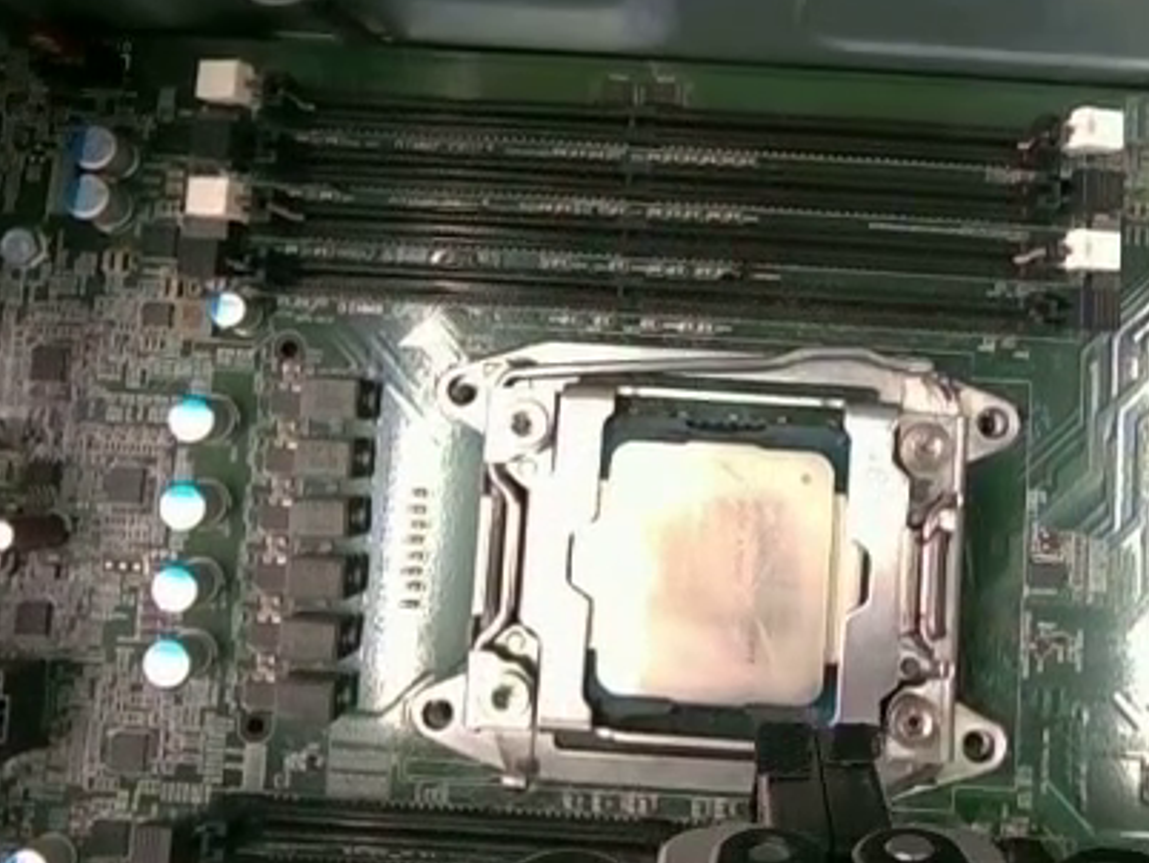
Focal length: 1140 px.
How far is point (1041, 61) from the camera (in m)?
0.201
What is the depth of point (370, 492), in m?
0.199
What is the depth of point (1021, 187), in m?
0.201
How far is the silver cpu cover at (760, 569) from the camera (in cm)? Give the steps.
Real size ≈ 8.3 cm
Endpoints: (478, 559), (960, 577)
Size in the image = sqrt((960 - 478)^2 + (577 - 559)^2) = 482 px
Distance from the camera = focal length * real size / size in the image = 1140 * 8.3 / 482 = 19.6 cm
